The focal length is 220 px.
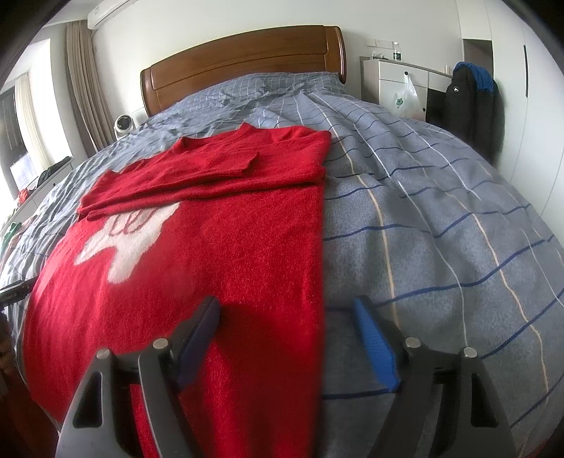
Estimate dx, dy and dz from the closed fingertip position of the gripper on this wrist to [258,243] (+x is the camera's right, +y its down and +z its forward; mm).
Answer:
(-18, -36, 9)

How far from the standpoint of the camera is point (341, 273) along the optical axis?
0.12m

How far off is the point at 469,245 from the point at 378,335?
11.7cm

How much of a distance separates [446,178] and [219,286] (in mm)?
251

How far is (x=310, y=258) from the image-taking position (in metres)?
0.12

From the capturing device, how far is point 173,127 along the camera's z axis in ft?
2.25

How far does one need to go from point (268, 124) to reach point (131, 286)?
386mm

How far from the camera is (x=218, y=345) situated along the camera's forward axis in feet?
0.30

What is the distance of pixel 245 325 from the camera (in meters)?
0.10

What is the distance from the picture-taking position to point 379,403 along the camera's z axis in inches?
2.63

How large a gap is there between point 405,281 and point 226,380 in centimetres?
10.6

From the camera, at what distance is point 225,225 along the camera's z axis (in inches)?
6.21

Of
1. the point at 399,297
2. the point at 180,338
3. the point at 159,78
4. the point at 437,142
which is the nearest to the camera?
the point at 180,338

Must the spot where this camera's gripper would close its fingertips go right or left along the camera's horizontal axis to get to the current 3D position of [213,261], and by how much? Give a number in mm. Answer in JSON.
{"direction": "left", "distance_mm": 46}

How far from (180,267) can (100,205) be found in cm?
20.9

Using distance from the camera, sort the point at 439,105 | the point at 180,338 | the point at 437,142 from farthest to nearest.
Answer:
the point at 439,105
the point at 437,142
the point at 180,338

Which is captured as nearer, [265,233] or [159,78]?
[265,233]

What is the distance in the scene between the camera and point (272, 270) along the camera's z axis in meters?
0.12

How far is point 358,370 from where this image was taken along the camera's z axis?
3.15 inches

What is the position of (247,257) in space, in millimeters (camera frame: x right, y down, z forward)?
(-23, 9, 131)

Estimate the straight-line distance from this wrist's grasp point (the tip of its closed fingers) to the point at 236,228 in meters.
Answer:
0.06

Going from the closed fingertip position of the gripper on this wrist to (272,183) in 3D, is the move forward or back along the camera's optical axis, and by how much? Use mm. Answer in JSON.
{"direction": "forward", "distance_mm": 63}

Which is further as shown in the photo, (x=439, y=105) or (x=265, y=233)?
(x=439, y=105)

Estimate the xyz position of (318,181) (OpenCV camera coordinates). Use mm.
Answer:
(31, -56, 195)

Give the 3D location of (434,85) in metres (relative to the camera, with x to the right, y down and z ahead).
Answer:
(1.106, -1.156, 0.993)

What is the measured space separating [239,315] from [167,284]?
0.06 m

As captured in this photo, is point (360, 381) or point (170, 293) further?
point (170, 293)
